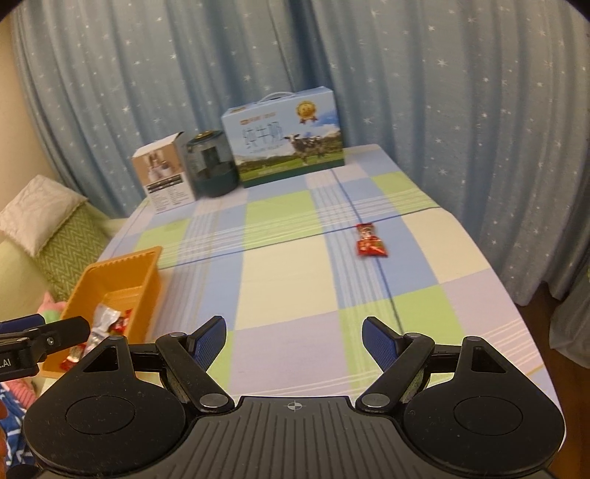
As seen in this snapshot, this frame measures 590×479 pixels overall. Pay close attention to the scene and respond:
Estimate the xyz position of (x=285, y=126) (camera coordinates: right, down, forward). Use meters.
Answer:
(-0.021, -0.312, 0.619)

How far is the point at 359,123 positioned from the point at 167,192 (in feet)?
2.009

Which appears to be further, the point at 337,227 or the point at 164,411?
the point at 337,227

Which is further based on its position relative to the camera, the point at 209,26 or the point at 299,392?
the point at 209,26

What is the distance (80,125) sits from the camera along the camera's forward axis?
965 millimetres

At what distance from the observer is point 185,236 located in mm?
590

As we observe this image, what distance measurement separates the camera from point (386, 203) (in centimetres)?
52.3

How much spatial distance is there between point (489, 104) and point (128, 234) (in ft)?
3.894

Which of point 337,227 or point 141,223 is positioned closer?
point 337,227

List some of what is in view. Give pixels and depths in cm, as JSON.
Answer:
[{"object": "red snack packet", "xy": [371, 241], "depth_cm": 43.0}, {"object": "checked worktop", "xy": [295, 279], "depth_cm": 42.4}]

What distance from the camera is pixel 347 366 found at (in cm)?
29.9

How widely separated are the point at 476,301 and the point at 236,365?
1.085ft

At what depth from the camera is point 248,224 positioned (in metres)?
0.567

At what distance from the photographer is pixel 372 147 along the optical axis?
75.6 cm

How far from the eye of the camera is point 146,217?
28.63 inches

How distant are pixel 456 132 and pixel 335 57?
17.13 inches

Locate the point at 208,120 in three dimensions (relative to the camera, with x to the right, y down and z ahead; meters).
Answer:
(-0.314, -0.490, 0.889)

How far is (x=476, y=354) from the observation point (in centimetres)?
7.4
